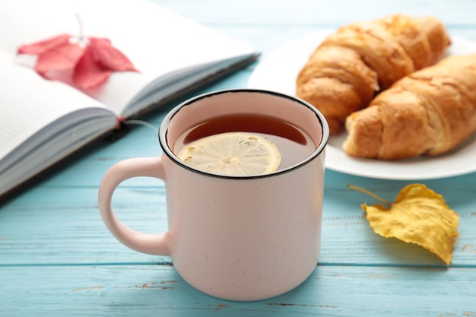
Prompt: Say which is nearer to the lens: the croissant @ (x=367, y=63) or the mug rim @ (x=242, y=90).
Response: the mug rim

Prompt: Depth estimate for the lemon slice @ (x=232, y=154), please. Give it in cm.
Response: approx. 49.7 cm

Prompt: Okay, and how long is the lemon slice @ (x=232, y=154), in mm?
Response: approx. 54 mm

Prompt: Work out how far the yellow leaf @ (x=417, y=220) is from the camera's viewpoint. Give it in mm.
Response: approx. 551 mm

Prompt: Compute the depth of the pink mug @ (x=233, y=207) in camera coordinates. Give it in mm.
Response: approx. 464 mm

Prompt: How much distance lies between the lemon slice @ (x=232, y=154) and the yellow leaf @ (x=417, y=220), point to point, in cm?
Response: approx. 12.6 cm

